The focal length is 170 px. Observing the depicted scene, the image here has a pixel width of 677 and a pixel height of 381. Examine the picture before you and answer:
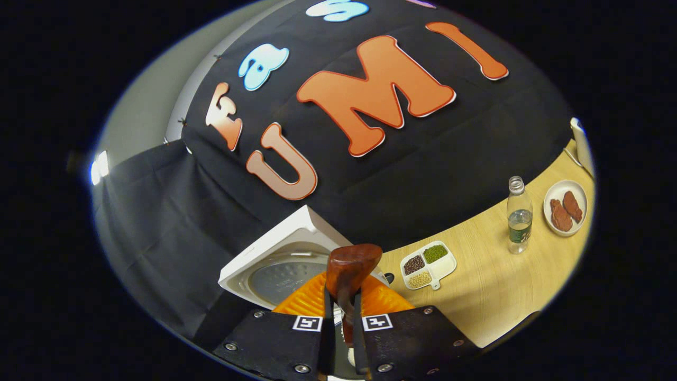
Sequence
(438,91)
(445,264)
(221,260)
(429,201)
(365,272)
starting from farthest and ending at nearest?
(221,260)
(429,201)
(445,264)
(438,91)
(365,272)

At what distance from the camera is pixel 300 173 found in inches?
22.21

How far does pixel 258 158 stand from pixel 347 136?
0.355m

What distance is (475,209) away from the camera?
1.429 ft

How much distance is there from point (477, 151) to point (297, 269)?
1.746 ft

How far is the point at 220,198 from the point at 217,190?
0.048m

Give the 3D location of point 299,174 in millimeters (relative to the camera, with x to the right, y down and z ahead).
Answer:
(-139, -73, 570)

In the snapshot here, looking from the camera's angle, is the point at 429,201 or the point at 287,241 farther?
the point at 429,201

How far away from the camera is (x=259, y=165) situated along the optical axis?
1.968ft

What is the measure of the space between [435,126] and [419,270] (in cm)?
45.5

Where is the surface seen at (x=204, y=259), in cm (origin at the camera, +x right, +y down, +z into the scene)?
(-61.3, 34.0, 52.6)

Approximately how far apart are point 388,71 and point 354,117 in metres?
0.183

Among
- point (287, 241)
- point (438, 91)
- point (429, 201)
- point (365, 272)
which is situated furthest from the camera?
point (429, 201)

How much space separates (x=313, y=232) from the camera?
15.0 centimetres

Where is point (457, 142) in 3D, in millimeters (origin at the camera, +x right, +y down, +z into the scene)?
(321, -158, 362)

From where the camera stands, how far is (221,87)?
17.35 inches

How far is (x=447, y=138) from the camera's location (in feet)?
1.203

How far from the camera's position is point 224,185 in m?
0.657

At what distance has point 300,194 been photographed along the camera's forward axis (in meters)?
0.617

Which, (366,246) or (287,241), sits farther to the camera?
(287,241)

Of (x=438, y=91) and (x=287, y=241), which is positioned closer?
(x=287, y=241)

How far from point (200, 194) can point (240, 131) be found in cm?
36.4

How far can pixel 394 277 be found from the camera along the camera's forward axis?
0.460 m
